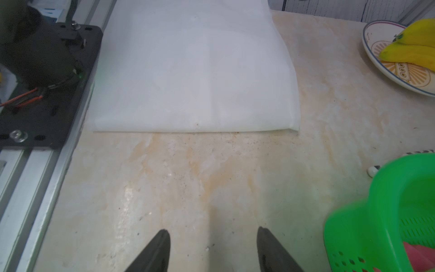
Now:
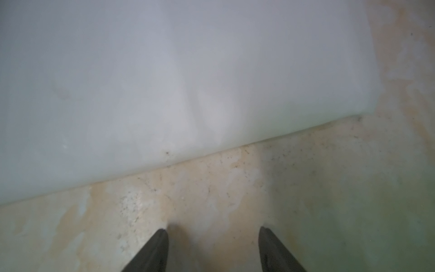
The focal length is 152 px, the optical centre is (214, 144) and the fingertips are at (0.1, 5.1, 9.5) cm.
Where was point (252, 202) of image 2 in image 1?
[234, 160]
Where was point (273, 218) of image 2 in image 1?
[242, 170]
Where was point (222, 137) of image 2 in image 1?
[225, 123]
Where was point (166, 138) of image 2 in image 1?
[198, 117]
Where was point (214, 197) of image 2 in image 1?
[214, 154]
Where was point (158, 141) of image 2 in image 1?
[194, 118]
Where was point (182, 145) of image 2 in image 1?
[205, 122]
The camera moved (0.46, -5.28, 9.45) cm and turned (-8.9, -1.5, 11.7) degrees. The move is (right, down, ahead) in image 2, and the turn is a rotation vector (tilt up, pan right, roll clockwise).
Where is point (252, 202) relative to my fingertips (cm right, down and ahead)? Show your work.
In image 1: (234, 160)
Lens distortion: small
With the camera's turn undone = (234, 160) rotated by (8.9, 1.5, -11.7) degrees = (238, 132)
Shift in y = 132 − 202 = -70 px
Pixels from centre = 132 − 144 = -12 px
Depth = (focal length × move down − pixels from centre × move ahead) ÷ shift = (152 × (-5.28) − (-12) × 9.45) ÷ (-70) = (-802.56 − (-113.4)) ÷ (-70) = -689.16 ÷ (-70) = 9.8 cm
Right of the camera ≈ 2.5 cm
Down from the camera ≈ 3.5 cm
From the fingertips = (right, down, depth) − fingertips = (2.5, 3.5, 9.8) − (0.1, 5.1, 9.5) = (2.4, -1.6, 0.3) cm
Between the fingers? maybe
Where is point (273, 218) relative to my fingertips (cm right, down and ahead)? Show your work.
In image 1: (242, 170)
Lens distortion: small
With the camera's turn undone = (242, 170) rotated by (8.9, 1.5, -11.7) degrees = (248, 140)
Shift in y = 140 − 218 = -78 px
Pixels from centre = 140 − 144 = -4 px
Depth = (focal length × move down − pixels from centre × move ahead) ÷ shift = (152 × (-5.28) − (-4) × 9.45) ÷ (-78) = (-802.56 − (-37.8)) ÷ (-78) = -764.76 ÷ (-78) = 9.8 cm
Right of the camera ≈ 3.8 cm
Down from the camera ≈ 4.5 cm
From the fingertips = (right, down, depth) − fingertips = (3.8, 4.5, 9.8) − (0.1, 5.1, 9.5) = (3.7, -0.6, 0.3) cm
Between the fingers? maybe
